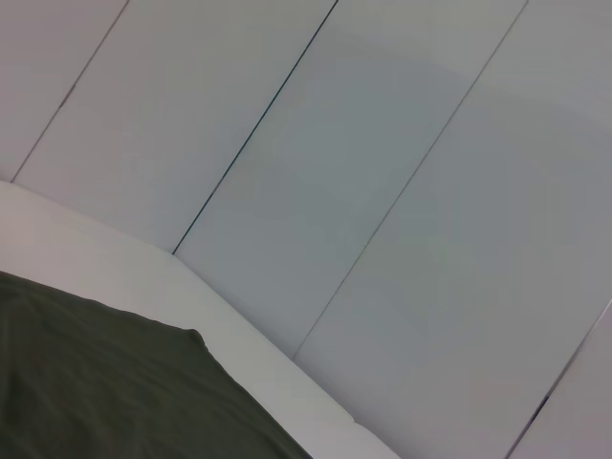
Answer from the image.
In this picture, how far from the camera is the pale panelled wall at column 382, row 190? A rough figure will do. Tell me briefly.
It's roughly 111 centimetres from the lens.
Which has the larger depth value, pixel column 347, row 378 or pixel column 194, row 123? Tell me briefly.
pixel column 194, row 123
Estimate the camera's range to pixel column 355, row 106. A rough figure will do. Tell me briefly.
119 centimetres from the camera.
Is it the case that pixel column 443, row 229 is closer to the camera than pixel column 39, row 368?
no
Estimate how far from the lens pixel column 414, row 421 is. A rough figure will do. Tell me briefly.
Estimated at 94 centimetres.
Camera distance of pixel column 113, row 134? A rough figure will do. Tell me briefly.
It's 109 centimetres away.
